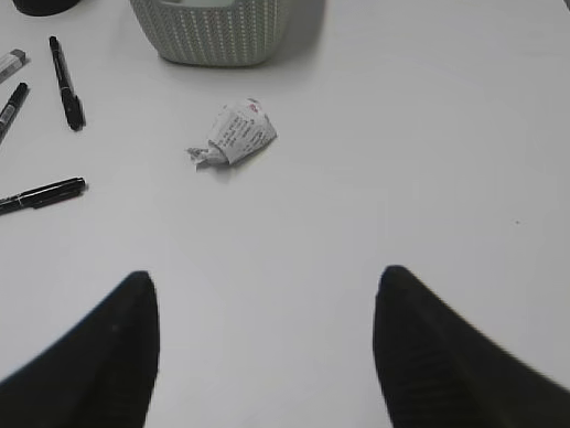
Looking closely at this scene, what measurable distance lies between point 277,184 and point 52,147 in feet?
0.650

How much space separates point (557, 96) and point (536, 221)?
0.139m

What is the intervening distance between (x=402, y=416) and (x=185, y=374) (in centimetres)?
25.6

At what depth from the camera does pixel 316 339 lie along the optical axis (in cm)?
34.8

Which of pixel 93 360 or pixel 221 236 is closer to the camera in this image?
pixel 93 360

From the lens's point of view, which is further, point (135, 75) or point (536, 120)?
point (135, 75)

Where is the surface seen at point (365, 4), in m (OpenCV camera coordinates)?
(0.083, -0.216, 0.558)

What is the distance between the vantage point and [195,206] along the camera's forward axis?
16.28 inches

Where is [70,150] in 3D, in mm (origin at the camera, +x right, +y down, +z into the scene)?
(-182, -54, 454)

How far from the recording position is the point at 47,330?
0.360 m

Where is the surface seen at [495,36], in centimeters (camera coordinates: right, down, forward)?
(20.1, -16.9, 51.9)

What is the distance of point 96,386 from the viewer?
8.2cm

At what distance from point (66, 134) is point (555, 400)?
1.515 feet

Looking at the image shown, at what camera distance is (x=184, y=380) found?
33.6 cm

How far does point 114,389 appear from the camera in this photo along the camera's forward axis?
3.59 inches

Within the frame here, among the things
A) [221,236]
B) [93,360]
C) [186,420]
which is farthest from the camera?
[221,236]

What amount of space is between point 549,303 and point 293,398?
17.6cm

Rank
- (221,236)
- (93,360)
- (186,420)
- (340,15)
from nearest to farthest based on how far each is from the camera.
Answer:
1. (93,360)
2. (186,420)
3. (221,236)
4. (340,15)

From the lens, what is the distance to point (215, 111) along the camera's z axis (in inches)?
18.70

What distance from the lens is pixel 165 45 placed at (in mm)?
495

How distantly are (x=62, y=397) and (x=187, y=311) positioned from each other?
0.295 m

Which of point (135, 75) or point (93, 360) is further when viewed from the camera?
point (135, 75)

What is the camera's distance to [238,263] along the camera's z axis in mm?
383
